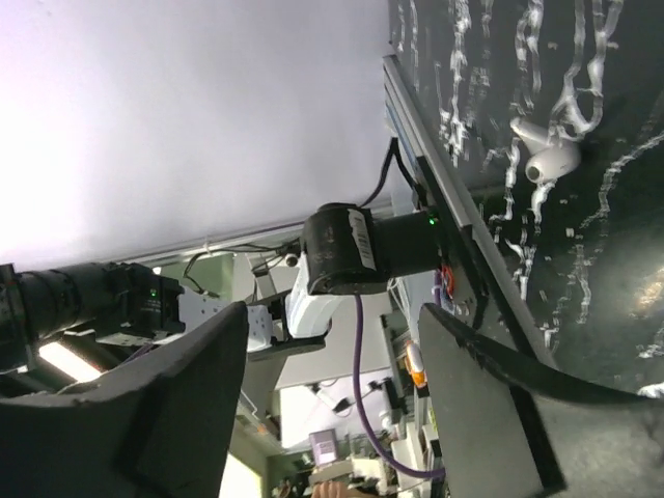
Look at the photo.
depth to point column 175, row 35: 0.524 m
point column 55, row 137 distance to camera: 0.617 m
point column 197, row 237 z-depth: 0.826 m
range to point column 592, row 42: 0.155 m
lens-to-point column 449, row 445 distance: 0.107 m
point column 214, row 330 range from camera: 0.110 m
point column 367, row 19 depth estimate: 0.539 m
